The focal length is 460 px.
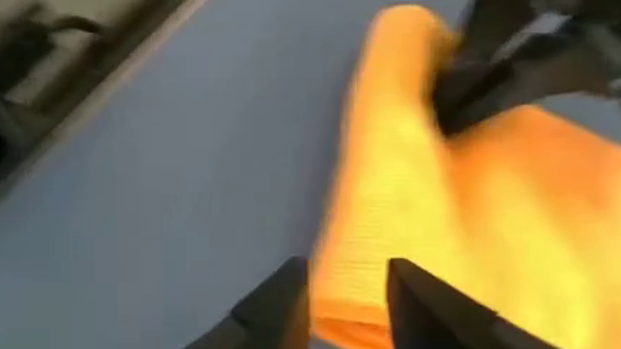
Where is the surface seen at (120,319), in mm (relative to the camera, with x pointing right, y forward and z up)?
(-69, 164, -53)

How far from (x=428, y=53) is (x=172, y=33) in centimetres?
12.7

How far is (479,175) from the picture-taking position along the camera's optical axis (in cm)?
22.0

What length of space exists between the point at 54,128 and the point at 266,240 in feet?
0.332

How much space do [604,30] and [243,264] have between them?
0.163 metres

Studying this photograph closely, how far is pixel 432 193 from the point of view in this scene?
0.190 m

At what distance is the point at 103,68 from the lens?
0.217 m

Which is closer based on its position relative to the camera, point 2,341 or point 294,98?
point 2,341

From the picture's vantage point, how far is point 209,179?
0.664 ft

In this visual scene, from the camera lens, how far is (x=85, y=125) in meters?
0.200

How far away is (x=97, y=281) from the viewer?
16.9cm

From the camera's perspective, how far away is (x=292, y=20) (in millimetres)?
260

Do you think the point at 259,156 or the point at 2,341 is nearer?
the point at 2,341

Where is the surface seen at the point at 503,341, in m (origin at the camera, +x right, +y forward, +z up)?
(0.028, 0.066, -0.024)

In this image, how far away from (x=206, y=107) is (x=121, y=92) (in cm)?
3.9

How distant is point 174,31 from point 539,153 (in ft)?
0.637

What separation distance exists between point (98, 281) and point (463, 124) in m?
0.169

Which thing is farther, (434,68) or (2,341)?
(434,68)

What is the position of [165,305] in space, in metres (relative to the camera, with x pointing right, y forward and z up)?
(-0.054, 0.171, -0.049)

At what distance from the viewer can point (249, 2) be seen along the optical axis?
260 mm

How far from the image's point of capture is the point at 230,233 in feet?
0.631
